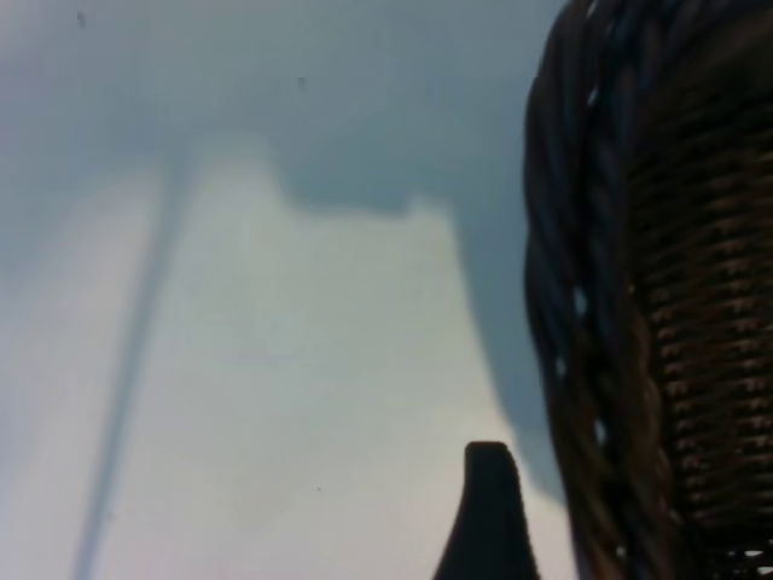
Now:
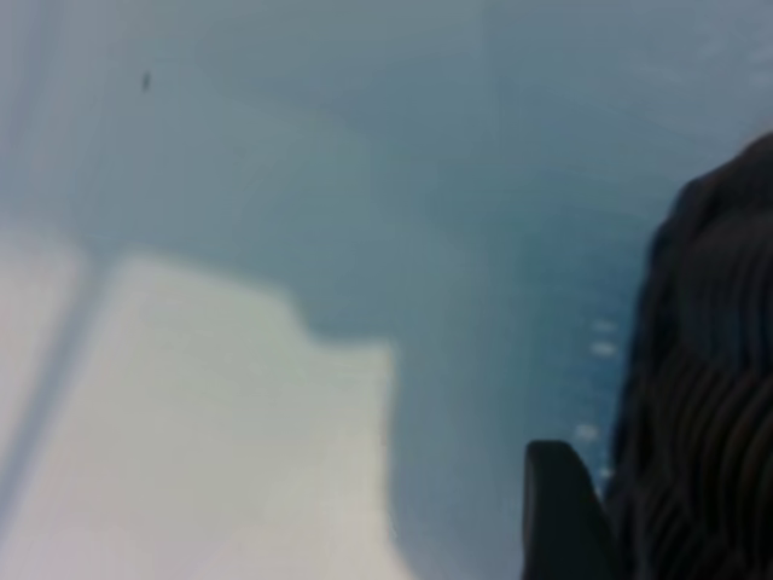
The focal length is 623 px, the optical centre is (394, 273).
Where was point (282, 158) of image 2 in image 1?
[379, 154]
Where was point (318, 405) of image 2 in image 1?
[411, 338]
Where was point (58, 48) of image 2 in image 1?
[221, 85]
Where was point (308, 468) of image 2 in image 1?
[406, 387]
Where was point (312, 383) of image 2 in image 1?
[406, 322]
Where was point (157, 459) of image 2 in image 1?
[295, 382]
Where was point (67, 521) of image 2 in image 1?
[231, 429]
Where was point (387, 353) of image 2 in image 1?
[462, 297]
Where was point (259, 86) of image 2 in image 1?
[361, 102]
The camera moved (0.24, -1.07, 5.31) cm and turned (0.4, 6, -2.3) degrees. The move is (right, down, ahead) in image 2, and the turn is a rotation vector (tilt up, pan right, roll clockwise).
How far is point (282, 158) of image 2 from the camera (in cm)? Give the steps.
Match in image 1: (379, 154)
Lens distortion: small
Corrected for the turn = (379, 154) rotated by (-0.4, -6, 2.3) degrees = (318, 156)
Parallax in x = 318 - 282 = 36 px
Pixels from centre = 318 - 394 = -76 px
Depth = (focal length * move right - pixels from centre * move ahead) / parallax = (623 * 0.24 - (-76) * 5.31) / 36 = (149.52 - (-403.56)) / 36 = 553.08 / 36 = 15.4 cm
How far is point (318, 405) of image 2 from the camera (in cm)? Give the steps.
Match in image 1: (411, 338)
Lens distortion: small
Corrected for the turn = (411, 338) rotated by (-0.4, -6, 2.3) degrees = (343, 342)
Parallax in y = 342 - 405 = -63 px
Pixels from centre = 342 - 273 = 69 px
Depth = (focal length * move down - pixels from centre * move ahead) / parallax = (623 * (-1.07) - 69 * 5.31) / (-63) = (-666.61 - 366.39) / (-63) = -1033 / (-63) = 16.4 cm
